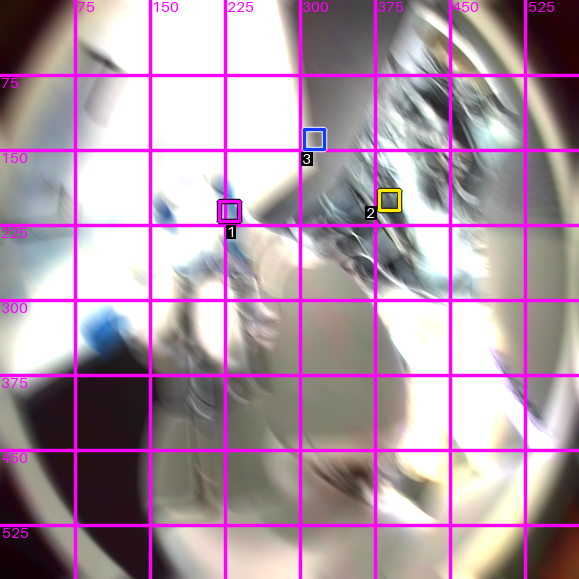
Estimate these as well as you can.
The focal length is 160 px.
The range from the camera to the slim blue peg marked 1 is 0.12 m.
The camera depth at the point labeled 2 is 0.60 m.
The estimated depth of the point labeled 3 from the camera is 0.17 m.
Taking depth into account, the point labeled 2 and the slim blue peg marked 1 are 0.75 m apart.
